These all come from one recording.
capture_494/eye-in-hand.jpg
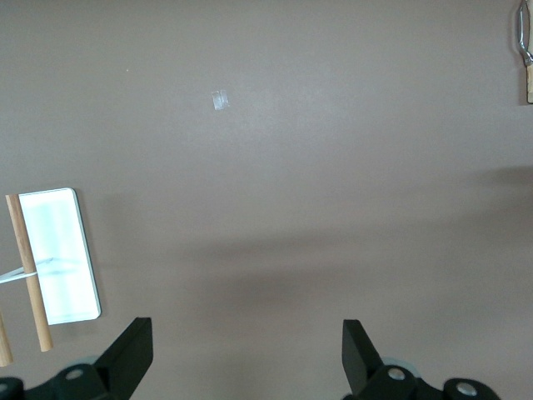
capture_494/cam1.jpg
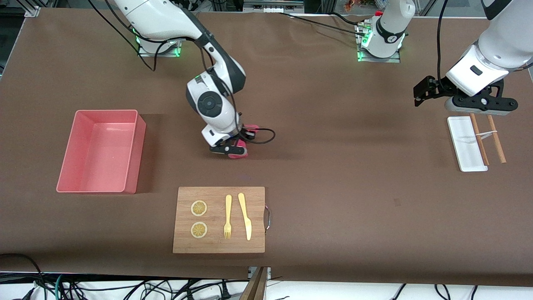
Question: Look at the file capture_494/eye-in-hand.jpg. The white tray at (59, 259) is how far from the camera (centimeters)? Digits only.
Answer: 57.1

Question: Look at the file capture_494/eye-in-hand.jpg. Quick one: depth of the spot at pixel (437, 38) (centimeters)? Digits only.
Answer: 52.3

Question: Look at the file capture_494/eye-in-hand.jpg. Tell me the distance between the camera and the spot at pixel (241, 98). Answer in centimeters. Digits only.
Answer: 53.8

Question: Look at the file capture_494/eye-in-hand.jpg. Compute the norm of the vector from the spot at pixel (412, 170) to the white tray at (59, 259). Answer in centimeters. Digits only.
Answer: 64.1

